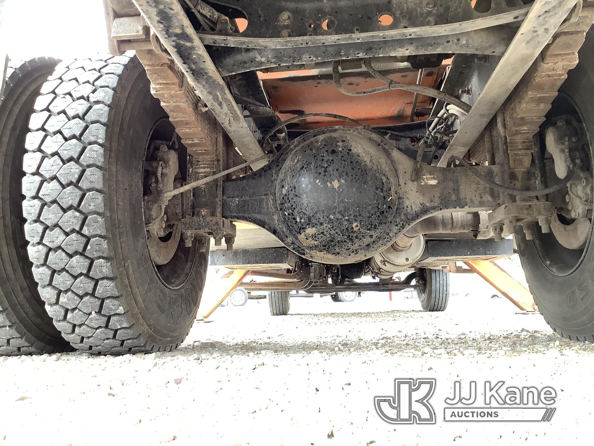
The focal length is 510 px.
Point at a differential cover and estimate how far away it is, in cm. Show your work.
Location: (337, 195)
Endpoints: (336, 127), (338, 262)
Size in pixels = √((338 − 336)² + (262 − 127)²) = 135 px
Real size ≈ 43.0 cm
Distance = focal length × real size ÷ size in pixels = 510 × 43.0 ÷ 135 = 162.4 cm
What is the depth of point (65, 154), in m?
1.471
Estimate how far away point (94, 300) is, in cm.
150.0
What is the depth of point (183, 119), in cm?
157.7
